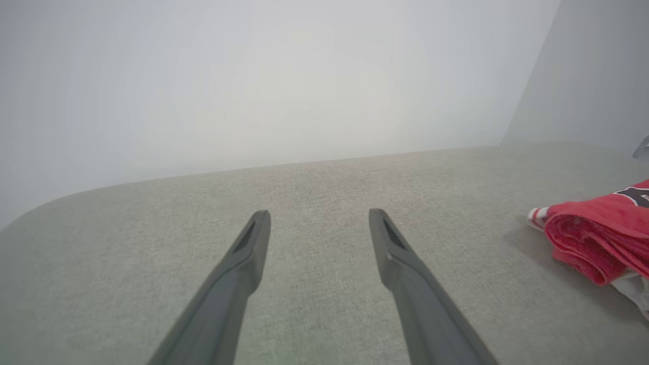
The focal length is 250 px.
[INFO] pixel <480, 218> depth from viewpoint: 265 mm.
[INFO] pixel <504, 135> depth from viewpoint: 717 mm.
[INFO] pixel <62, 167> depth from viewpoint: 435 mm.
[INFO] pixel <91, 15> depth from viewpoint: 336 mm.
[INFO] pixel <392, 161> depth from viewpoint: 396 mm.
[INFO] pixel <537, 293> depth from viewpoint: 194 mm.
